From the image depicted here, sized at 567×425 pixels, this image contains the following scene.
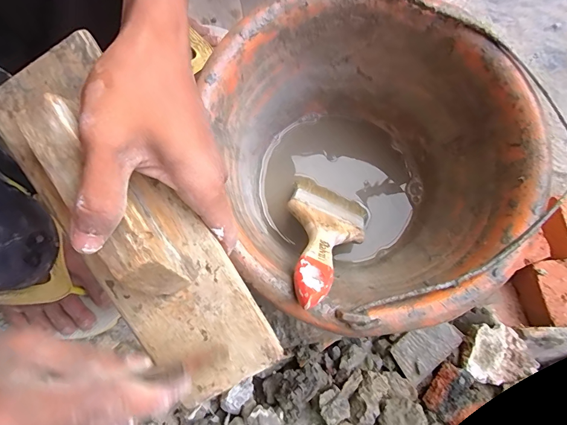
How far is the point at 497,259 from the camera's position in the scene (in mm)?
240

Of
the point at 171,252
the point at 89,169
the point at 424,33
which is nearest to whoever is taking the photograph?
the point at 89,169

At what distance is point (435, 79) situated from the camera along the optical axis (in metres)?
0.303

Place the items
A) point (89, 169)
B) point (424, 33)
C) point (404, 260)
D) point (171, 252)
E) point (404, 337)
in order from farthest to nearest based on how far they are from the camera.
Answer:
point (404, 337), point (404, 260), point (424, 33), point (171, 252), point (89, 169)

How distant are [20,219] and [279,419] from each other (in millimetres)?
295

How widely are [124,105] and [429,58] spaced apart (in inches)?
9.61

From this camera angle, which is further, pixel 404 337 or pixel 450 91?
pixel 404 337

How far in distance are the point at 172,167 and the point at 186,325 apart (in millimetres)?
93

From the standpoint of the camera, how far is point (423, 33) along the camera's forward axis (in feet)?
0.907

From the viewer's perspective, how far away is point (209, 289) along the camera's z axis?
203 mm

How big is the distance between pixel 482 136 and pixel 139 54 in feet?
0.861

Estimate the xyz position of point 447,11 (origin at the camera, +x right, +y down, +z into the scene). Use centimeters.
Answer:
(11.8, -14.5, 25.9)

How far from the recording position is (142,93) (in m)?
0.165

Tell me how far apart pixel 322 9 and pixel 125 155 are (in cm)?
19.3

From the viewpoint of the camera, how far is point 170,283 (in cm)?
19.5

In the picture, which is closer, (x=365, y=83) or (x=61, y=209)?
(x=61, y=209)

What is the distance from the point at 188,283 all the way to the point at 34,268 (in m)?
0.188

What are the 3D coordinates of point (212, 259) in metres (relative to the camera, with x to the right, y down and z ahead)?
(-0.040, 0.026, 0.201)

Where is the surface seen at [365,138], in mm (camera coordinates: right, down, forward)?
(96, -87, 423)

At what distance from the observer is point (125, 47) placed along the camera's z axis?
0.169m

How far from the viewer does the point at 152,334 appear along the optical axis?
0.690 feet

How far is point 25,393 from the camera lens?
0.140m

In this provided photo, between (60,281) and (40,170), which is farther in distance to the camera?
(60,281)
